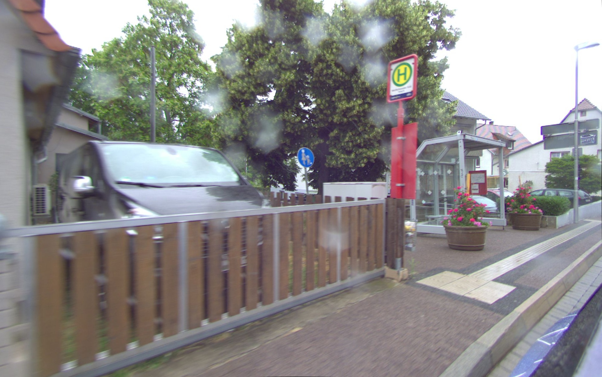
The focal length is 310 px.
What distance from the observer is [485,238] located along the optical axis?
736 cm

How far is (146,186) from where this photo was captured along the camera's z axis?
2.72 m

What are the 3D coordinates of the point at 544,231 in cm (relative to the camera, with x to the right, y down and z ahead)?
(677, 122, 852)

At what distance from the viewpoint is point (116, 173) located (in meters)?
3.11

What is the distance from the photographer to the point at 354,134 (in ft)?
33.4

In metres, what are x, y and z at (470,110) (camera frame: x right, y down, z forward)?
(15.04, -6.25, 27.03)

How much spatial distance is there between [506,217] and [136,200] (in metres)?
10.1

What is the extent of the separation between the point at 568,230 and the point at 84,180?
37.1 ft

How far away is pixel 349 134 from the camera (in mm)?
10117

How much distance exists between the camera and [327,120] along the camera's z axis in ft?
35.2

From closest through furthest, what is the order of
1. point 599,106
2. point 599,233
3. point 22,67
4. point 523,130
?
point 22,67, point 599,233, point 599,106, point 523,130

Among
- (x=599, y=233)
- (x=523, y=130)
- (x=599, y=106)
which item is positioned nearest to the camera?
(x=599, y=233)

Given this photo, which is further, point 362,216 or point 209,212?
point 362,216

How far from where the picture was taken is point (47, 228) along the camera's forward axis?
189 cm

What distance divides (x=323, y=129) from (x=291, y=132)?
7.09 ft

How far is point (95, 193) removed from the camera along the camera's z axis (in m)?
3.37

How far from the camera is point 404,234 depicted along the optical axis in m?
8.54

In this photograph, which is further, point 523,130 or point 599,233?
point 523,130

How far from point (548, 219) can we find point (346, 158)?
22.0ft

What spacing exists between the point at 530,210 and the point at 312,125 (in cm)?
747

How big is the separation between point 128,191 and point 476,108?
3137cm

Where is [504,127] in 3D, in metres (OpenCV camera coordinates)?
(31.94, -8.55, 47.96)

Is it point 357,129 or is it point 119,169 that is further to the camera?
point 357,129
